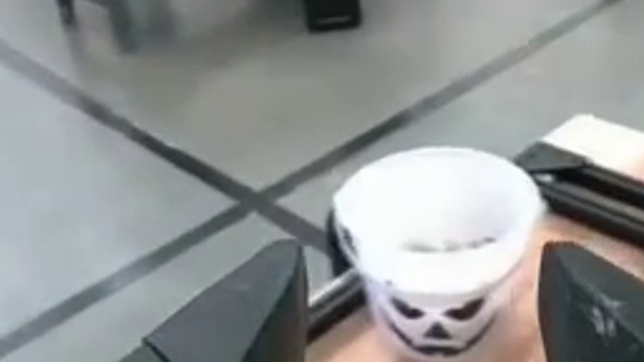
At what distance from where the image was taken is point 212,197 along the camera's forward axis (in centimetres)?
252.1

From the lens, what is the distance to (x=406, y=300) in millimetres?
591

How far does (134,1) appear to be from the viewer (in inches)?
162.45

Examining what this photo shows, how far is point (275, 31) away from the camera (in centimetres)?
360.0

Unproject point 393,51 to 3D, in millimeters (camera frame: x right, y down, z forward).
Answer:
(292, -526, 3271)

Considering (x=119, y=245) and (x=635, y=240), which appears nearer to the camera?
(x=635, y=240)

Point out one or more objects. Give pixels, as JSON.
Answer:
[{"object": "white cup", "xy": [433, 250]}]

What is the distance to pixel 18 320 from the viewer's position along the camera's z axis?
6.953ft

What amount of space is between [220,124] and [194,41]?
2.731 ft

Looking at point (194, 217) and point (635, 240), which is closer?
point (635, 240)

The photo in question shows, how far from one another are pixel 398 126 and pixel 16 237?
1252 millimetres

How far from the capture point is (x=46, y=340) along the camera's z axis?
2037 mm

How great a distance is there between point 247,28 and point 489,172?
3.13 m

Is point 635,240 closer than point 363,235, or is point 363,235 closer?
point 363,235

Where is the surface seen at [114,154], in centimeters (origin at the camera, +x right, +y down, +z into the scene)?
(-70.8, -9.4, 282.2)

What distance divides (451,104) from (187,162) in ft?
3.04

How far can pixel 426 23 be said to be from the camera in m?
3.49

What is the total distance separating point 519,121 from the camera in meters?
2.67
